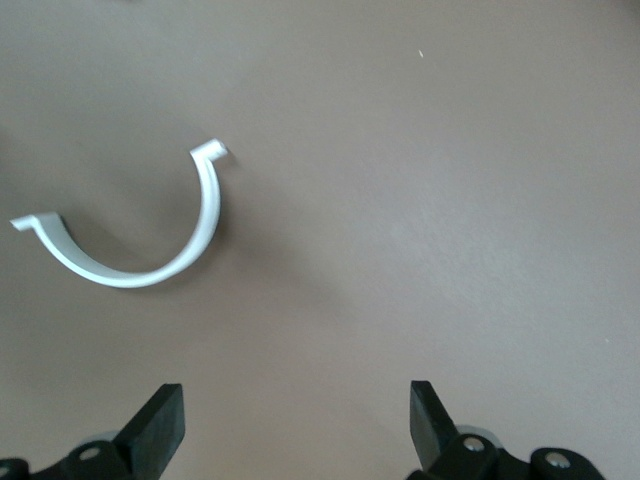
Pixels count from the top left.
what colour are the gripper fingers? black
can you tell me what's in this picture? a white u-shaped piece with small flanges at its ends sits on a plain greyish-brown surface, with two black gripper fingers at the bottom edge.
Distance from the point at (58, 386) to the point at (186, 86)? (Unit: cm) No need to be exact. ~31 cm
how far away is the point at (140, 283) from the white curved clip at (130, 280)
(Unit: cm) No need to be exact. ~1 cm
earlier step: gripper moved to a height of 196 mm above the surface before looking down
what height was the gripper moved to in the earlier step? 196 mm
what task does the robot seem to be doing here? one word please grasping
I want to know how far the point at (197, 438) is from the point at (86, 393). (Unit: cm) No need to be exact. ~12 cm
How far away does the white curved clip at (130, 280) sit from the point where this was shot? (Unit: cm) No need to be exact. ~35 cm
